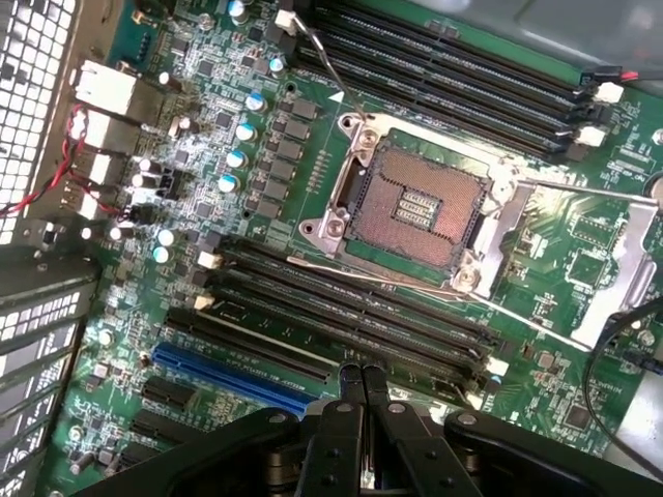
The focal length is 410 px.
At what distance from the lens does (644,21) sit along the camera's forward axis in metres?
0.15

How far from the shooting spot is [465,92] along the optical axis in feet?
0.64

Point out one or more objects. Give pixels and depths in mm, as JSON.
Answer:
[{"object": "empty processor socket", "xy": [414, 207], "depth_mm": 204}]

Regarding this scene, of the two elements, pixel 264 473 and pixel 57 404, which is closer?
pixel 264 473

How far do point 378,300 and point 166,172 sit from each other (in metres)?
0.12

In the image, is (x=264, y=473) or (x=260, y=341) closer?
(x=264, y=473)

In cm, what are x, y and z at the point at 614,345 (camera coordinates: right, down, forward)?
(13.8, 4.5, 19.7)

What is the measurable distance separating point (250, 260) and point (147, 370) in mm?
84

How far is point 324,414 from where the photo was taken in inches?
4.08

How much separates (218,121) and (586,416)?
245 millimetres

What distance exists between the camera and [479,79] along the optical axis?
0.19 metres

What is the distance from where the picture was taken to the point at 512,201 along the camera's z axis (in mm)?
195

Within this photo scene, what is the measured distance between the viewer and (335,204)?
0.668 ft

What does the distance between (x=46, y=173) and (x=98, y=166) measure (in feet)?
0.07

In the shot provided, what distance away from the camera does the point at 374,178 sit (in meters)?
0.20

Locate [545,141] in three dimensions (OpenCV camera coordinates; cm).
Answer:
(10.5, -5.5, 19.7)

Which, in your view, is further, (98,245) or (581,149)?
(98,245)

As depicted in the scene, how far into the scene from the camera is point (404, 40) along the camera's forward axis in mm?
194
